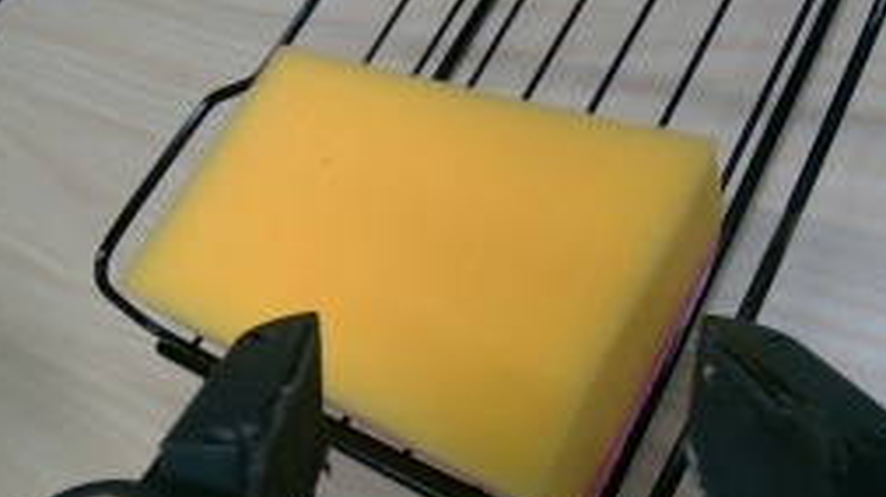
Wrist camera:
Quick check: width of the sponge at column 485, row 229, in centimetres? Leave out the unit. 6.7
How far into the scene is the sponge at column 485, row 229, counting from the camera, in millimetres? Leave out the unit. 140
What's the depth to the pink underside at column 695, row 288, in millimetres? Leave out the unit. 144
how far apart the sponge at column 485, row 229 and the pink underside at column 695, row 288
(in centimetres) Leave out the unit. 4.1
